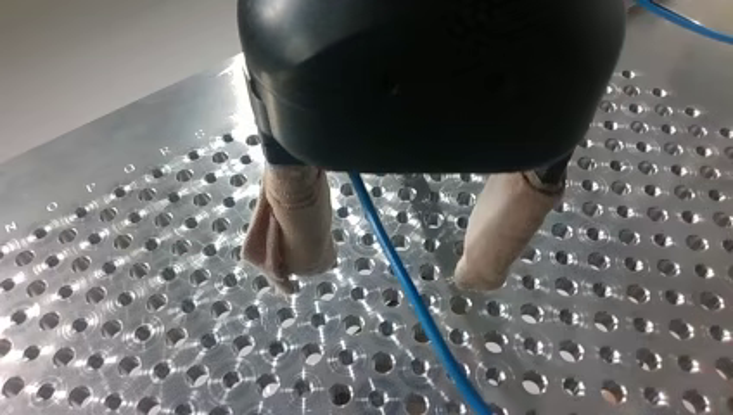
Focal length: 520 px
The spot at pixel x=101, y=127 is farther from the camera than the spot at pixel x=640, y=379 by 0.096 m.
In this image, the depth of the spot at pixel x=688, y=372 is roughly 0.196 m.
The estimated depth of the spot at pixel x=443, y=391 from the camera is 0.197 m.
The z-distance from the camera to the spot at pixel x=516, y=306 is 0.216 m.
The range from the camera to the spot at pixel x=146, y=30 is 0.349 m.
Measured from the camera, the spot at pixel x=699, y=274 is 0.220 m away.
